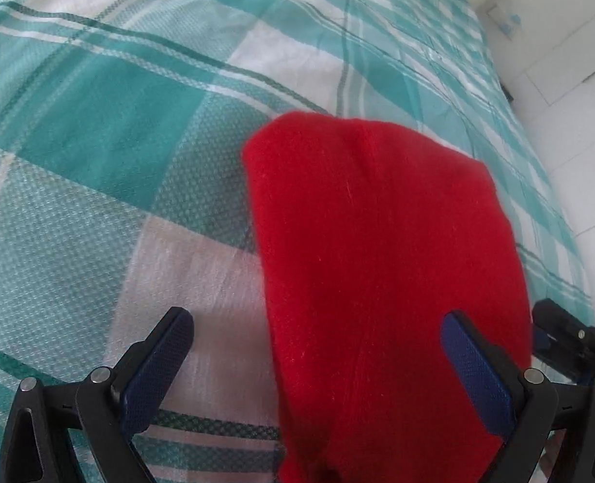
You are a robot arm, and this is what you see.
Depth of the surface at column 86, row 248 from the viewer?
about 8.9 centimeters

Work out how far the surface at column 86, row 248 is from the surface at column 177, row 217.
about 3.8 centimeters

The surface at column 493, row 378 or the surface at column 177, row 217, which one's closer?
the surface at column 493, row 378

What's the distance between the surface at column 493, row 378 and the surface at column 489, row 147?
about 37.2 centimeters

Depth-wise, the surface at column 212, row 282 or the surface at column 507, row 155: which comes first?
the surface at column 212, row 282

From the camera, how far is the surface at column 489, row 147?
about 32.8 centimeters

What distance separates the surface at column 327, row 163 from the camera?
about 12.8 centimeters

